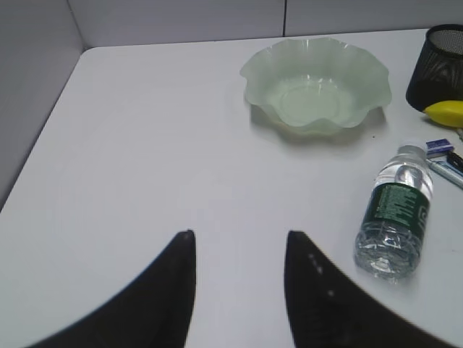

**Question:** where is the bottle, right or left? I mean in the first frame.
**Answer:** right

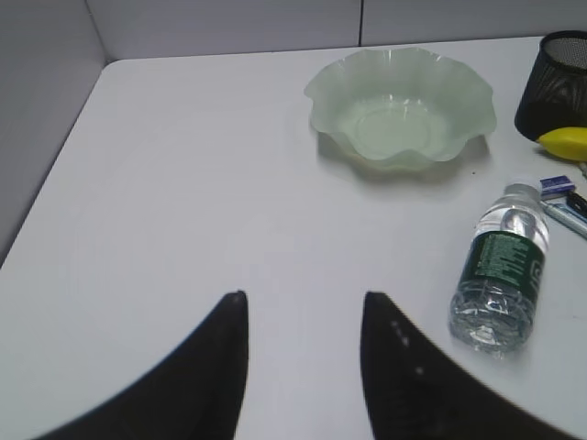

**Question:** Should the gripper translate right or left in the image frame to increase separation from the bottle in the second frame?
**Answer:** left

